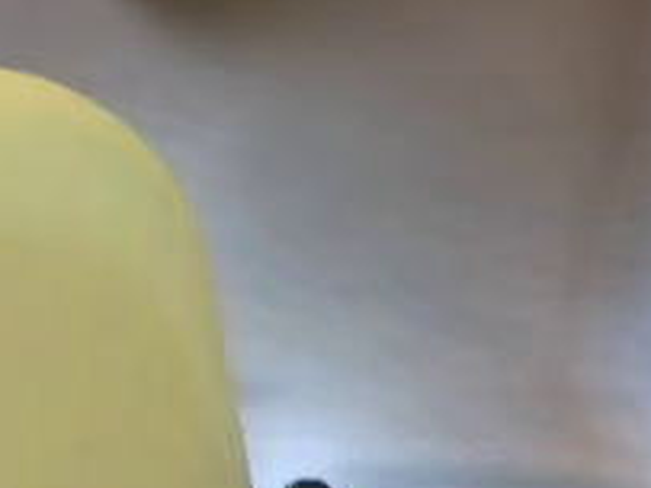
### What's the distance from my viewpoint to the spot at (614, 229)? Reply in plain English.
The spot at (614, 229) sits 24 centimetres from the camera.

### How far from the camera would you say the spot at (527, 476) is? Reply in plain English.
Relative to the camera, the spot at (527, 476) sits at a depth of 26 centimetres.

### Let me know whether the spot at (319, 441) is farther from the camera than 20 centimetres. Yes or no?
yes

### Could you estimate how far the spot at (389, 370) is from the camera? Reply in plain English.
The range from the camera to the spot at (389, 370) is 25 centimetres.

